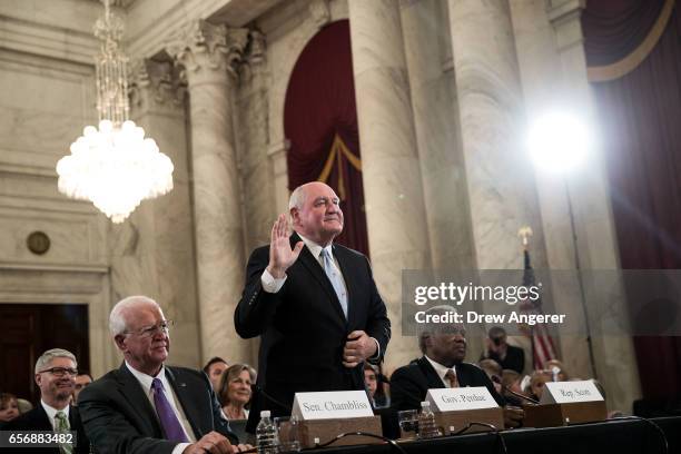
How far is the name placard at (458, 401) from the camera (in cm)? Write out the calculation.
Edges: (425, 400), (492, 396)
Physical span: about 26.0 cm
Apparent span = sqrt((492 - 425)^2 + (400 - 396)^2) = 67 px
Focal length: about 840 px
Distance = focal length * physical span / apparent span = 840 * 26.0 / 67 = 326.0 cm
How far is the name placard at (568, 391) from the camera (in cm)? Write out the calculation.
Edges: (540, 399), (603, 395)
Physical span: about 26.2 cm
Apparent span = sqrt((603 - 540)^2 + (399 - 395)^2) = 63 px
Distance = focal length * physical span / apparent span = 840 * 26.2 / 63 = 349.3 cm
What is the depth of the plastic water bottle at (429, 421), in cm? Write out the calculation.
Edges: (428, 401), (429, 437)
Physical span: about 13.6 cm
Apparent span = sqrt((429 - 428)^2 + (437 - 401)^2) = 36 px
Distance = focal length * physical span / apparent span = 840 * 13.6 / 36 = 317.3 cm
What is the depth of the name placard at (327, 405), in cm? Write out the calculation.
Edges: (292, 407), (370, 404)
Physical span: about 26.2 cm
Apparent span = sqrt((370 - 292)^2 + (407 - 404)^2) = 78 px
Distance = focal length * physical span / apparent span = 840 * 26.2 / 78 = 282.2 cm
